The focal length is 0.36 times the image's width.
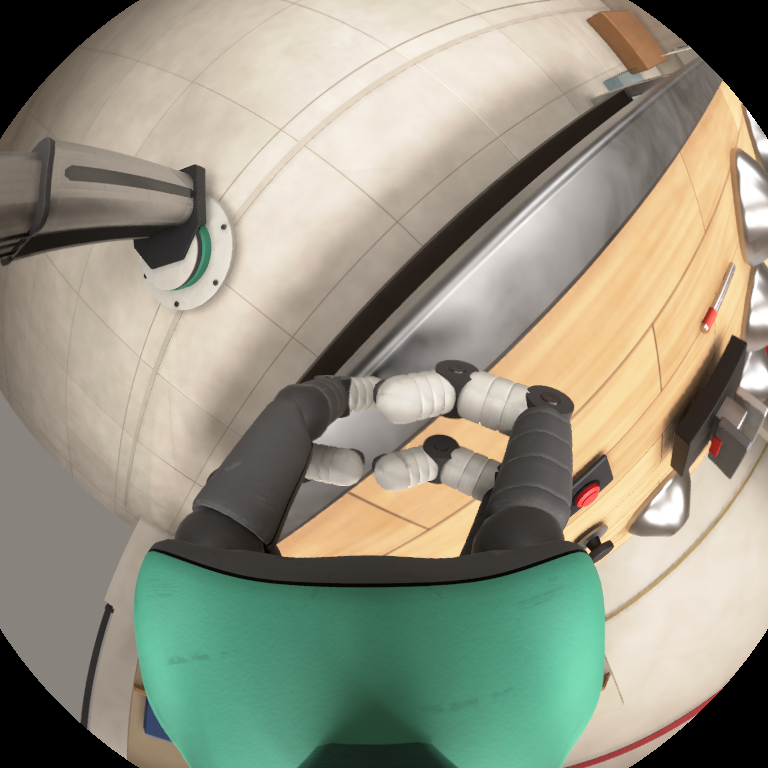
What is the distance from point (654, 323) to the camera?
19.1 centimetres

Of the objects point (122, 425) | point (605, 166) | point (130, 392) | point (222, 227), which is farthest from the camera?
point (122, 425)

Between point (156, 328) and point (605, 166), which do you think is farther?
point (156, 328)

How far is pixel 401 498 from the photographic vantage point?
0.251 meters

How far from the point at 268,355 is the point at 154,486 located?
4.802ft

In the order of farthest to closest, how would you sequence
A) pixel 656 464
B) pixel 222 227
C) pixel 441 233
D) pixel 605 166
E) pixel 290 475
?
pixel 222 227 → pixel 441 233 → pixel 656 464 → pixel 605 166 → pixel 290 475

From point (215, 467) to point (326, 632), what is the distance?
168.3cm

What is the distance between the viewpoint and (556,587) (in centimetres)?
2.4

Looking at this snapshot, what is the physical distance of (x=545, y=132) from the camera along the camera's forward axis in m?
0.693

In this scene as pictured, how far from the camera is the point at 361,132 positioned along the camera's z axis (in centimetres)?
70.1

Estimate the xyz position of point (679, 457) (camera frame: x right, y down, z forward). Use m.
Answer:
(0.505, 0.126, 0.259)

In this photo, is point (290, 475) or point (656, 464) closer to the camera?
point (290, 475)

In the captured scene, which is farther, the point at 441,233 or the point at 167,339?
the point at 167,339

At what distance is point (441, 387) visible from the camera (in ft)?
0.289

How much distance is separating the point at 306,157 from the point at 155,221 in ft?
1.855

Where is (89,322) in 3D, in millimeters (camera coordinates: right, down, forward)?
(-1577, -329, 829)

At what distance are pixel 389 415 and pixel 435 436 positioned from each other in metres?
0.041

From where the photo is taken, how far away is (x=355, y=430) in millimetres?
163

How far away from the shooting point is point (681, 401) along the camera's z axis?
10.48 inches

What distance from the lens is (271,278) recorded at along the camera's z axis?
3.048ft

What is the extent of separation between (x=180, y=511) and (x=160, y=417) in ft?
2.997

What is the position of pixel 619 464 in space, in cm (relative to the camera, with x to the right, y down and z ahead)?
(36.0, 12.3, 29.8)

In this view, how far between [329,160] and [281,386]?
3.085ft
